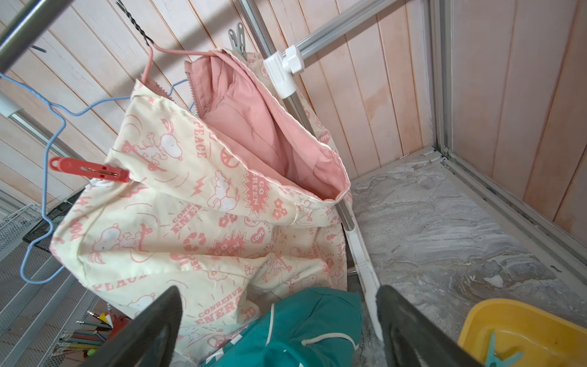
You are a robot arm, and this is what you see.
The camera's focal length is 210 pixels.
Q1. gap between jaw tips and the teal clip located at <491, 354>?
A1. 376 mm from the fingertips.

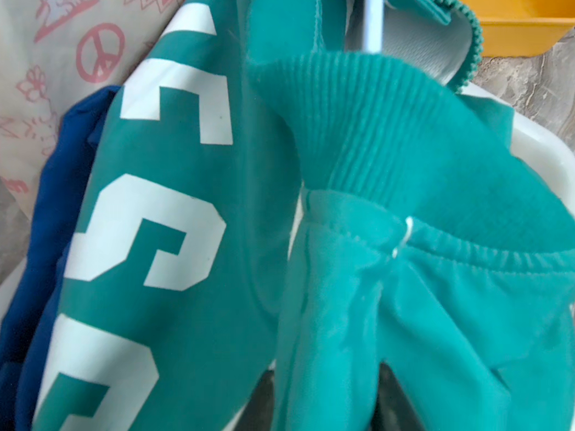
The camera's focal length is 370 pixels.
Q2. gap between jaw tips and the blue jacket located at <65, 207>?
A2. 146 mm from the fingertips.

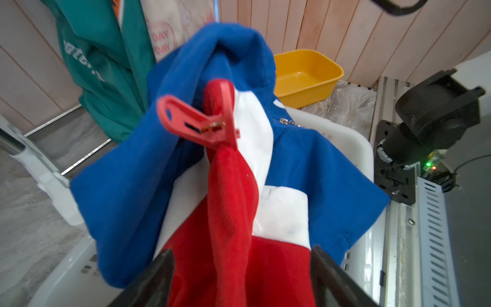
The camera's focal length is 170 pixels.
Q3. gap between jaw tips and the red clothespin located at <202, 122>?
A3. 70 mm from the fingertips.

